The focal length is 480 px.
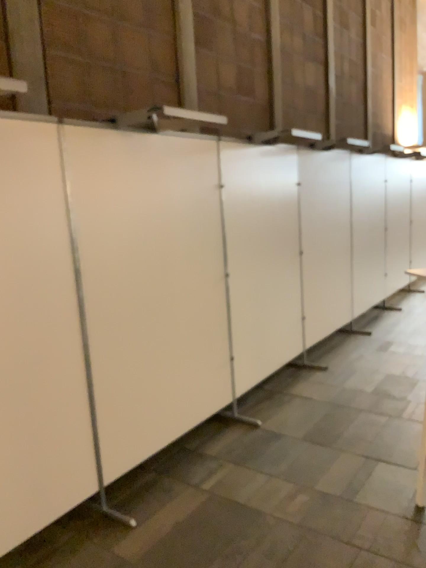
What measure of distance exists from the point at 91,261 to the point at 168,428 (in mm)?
1172

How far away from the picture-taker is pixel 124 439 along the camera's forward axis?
2.58m

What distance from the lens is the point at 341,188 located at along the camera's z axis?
193 inches

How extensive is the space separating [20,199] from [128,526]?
163 cm

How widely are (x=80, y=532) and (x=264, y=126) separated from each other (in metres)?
3.32

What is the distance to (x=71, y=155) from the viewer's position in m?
2.22

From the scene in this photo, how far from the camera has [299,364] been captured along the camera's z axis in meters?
4.39

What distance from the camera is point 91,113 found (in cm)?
261

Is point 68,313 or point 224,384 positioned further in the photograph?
point 224,384

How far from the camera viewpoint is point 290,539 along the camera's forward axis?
2189 mm

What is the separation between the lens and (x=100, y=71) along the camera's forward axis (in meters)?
2.63

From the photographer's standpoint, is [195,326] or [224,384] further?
[224,384]

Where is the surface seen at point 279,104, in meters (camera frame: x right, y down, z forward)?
(0.62, -1.59, 4.38)

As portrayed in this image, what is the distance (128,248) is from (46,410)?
90cm

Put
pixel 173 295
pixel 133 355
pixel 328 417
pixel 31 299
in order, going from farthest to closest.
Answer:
pixel 328 417
pixel 173 295
pixel 133 355
pixel 31 299

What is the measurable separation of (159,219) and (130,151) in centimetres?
42

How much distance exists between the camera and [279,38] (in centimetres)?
432

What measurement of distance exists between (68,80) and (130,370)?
1560 mm

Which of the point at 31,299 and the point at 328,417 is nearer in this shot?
the point at 31,299

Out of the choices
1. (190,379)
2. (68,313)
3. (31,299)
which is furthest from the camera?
(190,379)

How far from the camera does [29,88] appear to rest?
7.43 ft

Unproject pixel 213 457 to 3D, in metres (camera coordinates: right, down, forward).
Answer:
(0.01, 1.09, 2.89)

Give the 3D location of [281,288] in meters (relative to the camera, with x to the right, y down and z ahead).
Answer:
(0.58, 0.09, 3.97)
